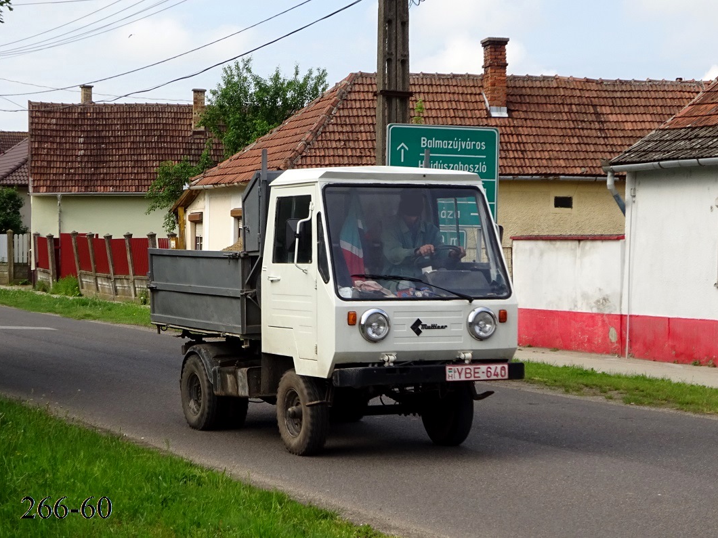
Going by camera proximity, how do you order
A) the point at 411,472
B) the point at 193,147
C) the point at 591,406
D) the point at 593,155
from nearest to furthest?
1. the point at 411,472
2. the point at 591,406
3. the point at 593,155
4. the point at 193,147

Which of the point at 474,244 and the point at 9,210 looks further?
the point at 9,210

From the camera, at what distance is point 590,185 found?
2708 cm

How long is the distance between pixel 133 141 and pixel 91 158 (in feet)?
6.52

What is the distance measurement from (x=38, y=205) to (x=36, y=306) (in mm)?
17932

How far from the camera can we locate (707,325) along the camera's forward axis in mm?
16939

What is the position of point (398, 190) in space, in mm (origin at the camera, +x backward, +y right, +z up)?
(-9328, 331, 656)

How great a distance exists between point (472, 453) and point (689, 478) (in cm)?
189

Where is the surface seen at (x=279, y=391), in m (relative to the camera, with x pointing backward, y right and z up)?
(-9.50, -0.68, -1.04)

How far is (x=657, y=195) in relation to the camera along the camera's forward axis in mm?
18126

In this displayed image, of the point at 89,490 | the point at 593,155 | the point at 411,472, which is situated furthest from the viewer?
the point at 593,155

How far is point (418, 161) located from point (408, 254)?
7191 millimetres

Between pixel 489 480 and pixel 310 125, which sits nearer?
pixel 489 480

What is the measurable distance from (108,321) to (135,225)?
20.9 metres

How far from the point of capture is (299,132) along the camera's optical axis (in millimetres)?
28265

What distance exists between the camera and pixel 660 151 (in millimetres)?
17923

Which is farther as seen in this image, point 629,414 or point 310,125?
point 310,125

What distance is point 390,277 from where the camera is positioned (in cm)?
896

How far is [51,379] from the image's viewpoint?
14538 mm

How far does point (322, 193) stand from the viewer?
904 cm

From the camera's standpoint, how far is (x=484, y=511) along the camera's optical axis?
7.22 metres

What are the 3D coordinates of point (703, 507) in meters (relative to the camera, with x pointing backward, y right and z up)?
(-7.32, 2.26, -1.57)

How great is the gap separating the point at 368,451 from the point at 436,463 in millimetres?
819
